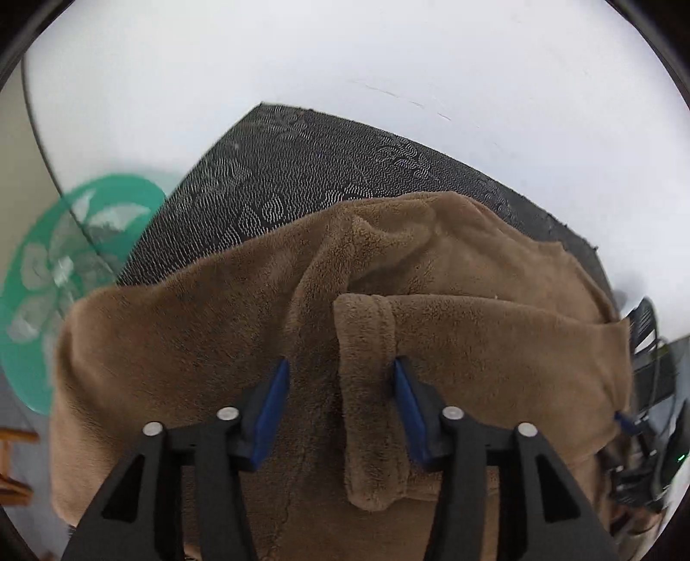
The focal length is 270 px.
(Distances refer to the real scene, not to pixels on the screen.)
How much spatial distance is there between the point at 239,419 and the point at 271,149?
0.761 ft

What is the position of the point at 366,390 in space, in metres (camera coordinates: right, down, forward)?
(0.010, 0.041, 0.103)

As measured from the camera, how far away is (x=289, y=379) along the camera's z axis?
103 millimetres

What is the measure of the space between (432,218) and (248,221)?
0.428 feet

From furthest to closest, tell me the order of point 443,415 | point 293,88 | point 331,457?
point 293,88, point 331,457, point 443,415

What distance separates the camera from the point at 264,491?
0.09 metres

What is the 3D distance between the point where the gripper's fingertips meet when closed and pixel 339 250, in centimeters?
5.6

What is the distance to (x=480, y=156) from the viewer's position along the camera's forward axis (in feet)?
1.05

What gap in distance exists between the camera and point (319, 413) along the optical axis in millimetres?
108

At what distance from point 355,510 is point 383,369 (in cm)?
6.9

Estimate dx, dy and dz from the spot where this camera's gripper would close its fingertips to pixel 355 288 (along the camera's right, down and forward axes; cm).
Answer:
(0.7, -3.6, 1.3)

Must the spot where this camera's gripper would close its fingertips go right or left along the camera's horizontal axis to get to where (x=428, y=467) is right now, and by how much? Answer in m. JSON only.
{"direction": "right", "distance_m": 0.023}

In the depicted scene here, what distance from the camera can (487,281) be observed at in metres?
0.17

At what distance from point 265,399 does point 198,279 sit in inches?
2.95

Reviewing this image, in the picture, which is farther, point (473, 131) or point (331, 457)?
point (473, 131)

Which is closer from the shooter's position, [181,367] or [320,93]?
[181,367]

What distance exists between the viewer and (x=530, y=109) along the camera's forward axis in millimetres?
232

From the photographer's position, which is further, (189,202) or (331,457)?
(189,202)

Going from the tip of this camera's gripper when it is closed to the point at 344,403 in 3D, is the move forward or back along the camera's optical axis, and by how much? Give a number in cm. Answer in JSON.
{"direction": "back", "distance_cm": 2.9}

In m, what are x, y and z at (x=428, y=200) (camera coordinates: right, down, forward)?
(0.065, -0.068, 0.185)

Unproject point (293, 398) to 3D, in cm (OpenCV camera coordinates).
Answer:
(-2.2, 4.8, 10.9)

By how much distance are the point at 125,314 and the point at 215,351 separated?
0.06m

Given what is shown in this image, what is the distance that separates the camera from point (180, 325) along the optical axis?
0.367 ft

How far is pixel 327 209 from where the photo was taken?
0.523 ft

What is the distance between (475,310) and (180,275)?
151 millimetres

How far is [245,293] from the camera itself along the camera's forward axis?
0.13m

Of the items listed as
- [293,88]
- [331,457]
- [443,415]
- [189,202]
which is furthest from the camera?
[293,88]
